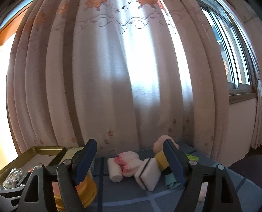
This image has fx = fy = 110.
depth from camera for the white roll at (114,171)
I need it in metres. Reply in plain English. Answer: The distance between the lens and the white roll at (114,171) is 0.22 m.
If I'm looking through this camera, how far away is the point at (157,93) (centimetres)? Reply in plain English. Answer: The point at (157,93) appears at a camera distance of 36 cm.
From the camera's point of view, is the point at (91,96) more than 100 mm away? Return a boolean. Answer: True
